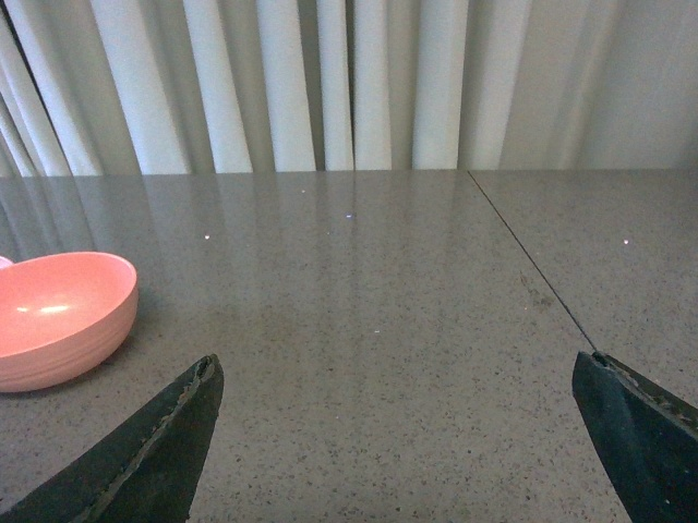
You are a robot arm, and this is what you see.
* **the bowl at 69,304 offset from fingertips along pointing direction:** 9 in.
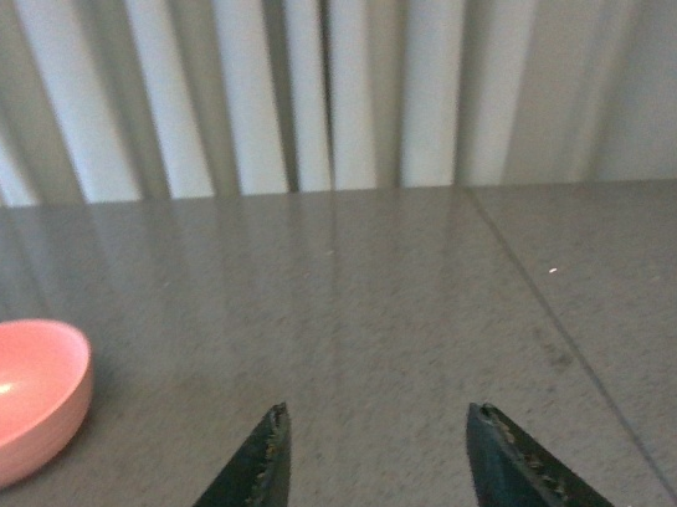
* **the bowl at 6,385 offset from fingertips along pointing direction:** 8 in.
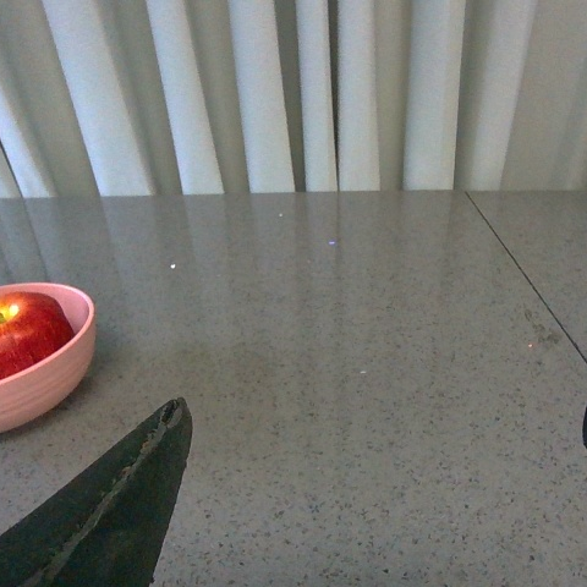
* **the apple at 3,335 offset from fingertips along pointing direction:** 7 in.
